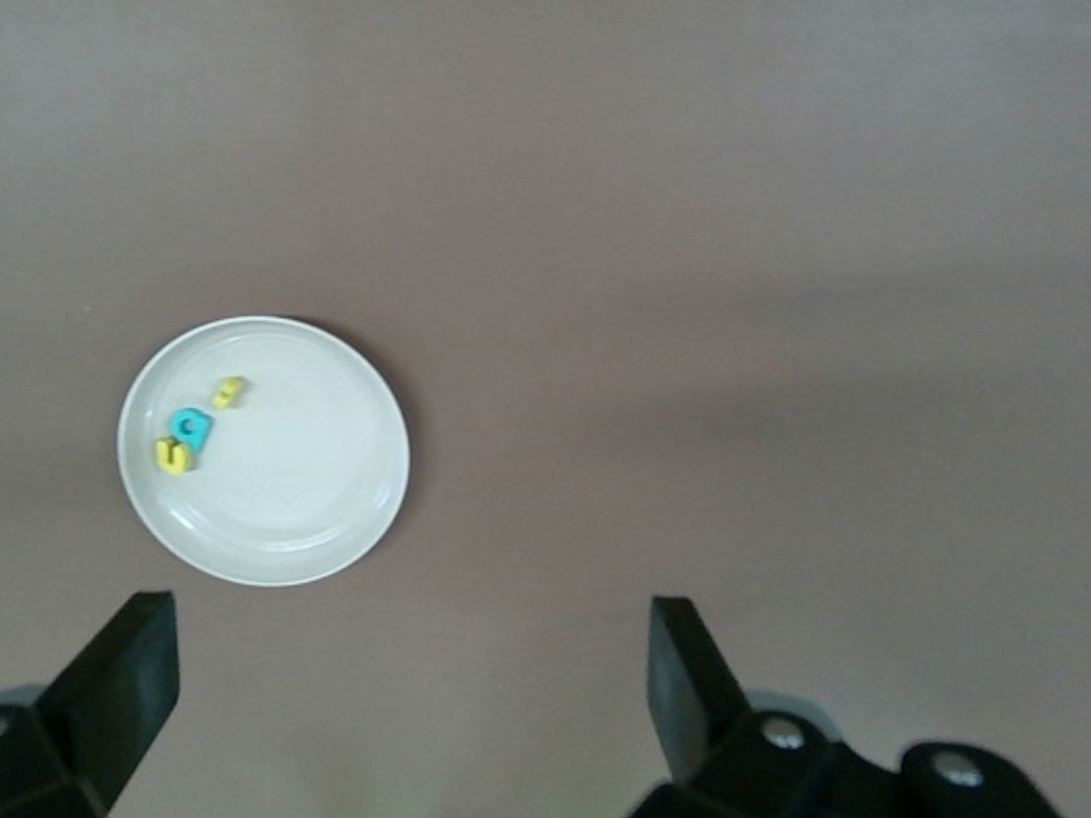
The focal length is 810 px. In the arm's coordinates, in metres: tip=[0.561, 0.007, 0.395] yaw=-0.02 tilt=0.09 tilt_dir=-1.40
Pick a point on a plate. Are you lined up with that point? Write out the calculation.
Plate: pixel (294, 486)
Spot straight below the gripper: (442, 293)
Offset right in the picture ≈ -0.109 m
Offset up in the picture ≈ -0.141 m
Picture right, in the arm's axes = (cos(yaw), sin(yaw)) = (cos(-0.02), sin(-0.02)) = (1.000, -0.020)
Picture up, in the arm's axes = (-sin(yaw), cos(yaw)) = (0.020, 1.000)
Move = offset right × picture right + offset up × picture up = -0.109 × (1.000, -0.020) + (-0.141) × (0.020, 1.000) = (-0.112, -0.139) m
Target = tip + move = (0.561, 0.007) + (-0.112, -0.139) = (0.449, -0.132) m
Distance to move = √((-0.112)² + (-0.139)²) = 0.179 m
Lined up (within 0.02 m)? 0.179 ≥ 0.02, so no
